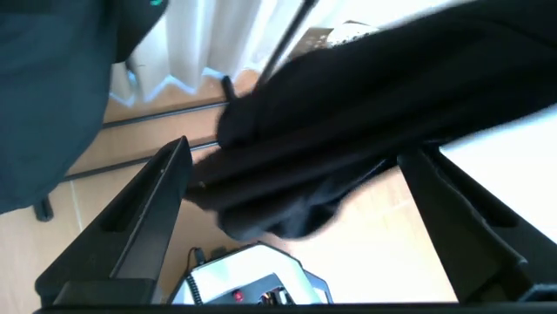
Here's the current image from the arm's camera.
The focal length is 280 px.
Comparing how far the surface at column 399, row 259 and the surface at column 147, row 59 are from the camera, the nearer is the surface at column 147, row 59.
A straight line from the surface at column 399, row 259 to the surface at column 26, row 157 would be 1.44 m long.
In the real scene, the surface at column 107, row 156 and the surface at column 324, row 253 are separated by 0.96 m, point to point.
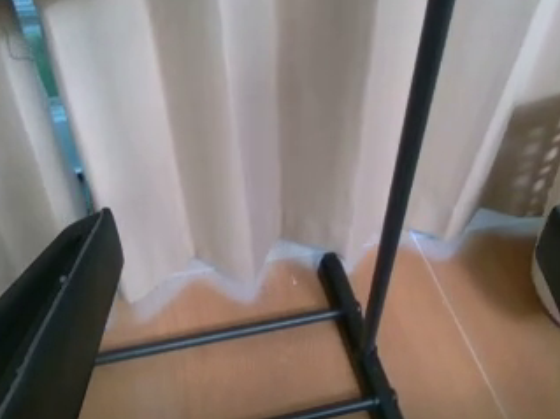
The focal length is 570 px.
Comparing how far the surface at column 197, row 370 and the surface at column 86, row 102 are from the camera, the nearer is the surface at column 86, row 102.
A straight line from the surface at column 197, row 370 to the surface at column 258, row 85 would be 0.44 m long.
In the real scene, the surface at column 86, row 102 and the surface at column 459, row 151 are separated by 0.56 m, point to point.
